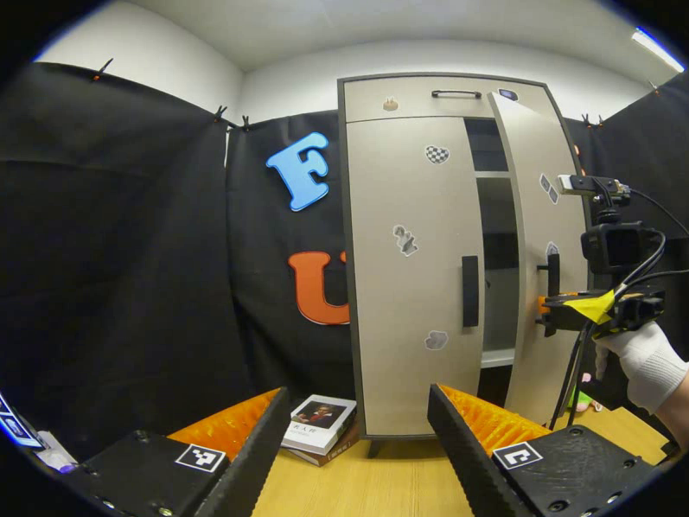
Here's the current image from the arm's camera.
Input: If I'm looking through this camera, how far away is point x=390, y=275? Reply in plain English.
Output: The distance between the lens and point x=390, y=275 is 19.4 inches.
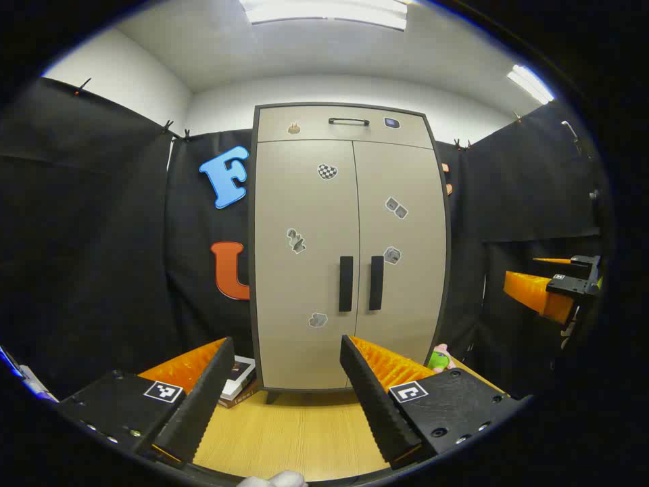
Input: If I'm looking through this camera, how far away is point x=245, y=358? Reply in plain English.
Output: The distance between the lens and point x=245, y=358 is 27.3 inches.
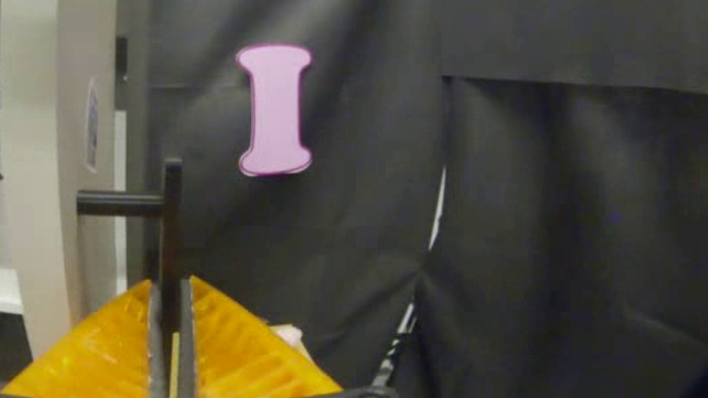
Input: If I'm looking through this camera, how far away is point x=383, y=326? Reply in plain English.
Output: The distance between the lens and point x=383, y=326 is 51.0 inches.
